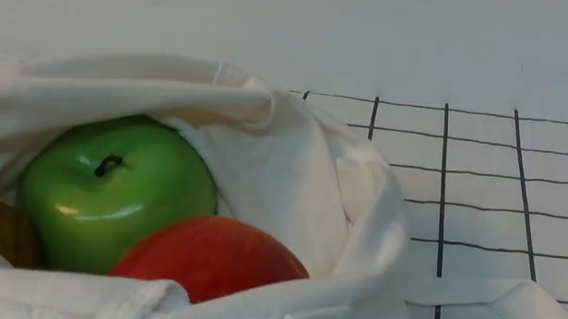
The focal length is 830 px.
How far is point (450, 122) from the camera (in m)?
0.561
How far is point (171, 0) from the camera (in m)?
0.543
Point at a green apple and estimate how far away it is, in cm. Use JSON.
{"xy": [118, 181], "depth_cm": 33.9}
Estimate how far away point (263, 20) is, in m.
0.548
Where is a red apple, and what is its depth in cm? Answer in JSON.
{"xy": [208, 253], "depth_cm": 28.9}
